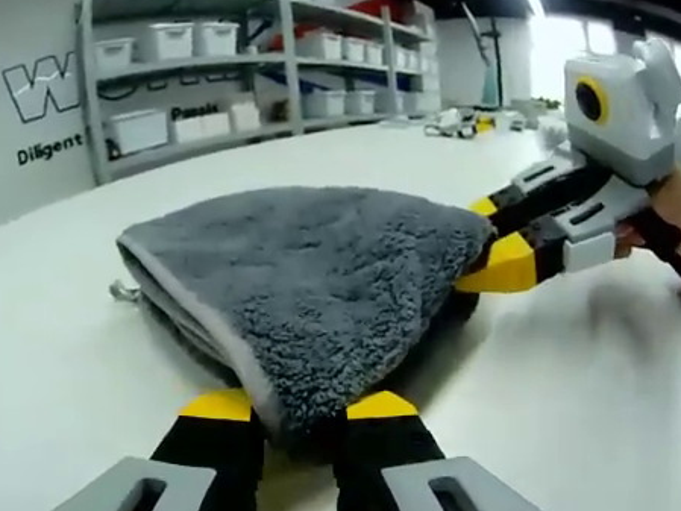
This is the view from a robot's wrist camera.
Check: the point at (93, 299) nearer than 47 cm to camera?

yes

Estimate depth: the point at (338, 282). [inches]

5.3 in

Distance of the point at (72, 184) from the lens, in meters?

1.769 m

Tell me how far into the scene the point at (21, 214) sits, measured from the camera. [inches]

57.9 in

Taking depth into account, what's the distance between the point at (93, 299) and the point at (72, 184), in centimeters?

245.3 cm

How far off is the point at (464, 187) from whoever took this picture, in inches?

18.2 in

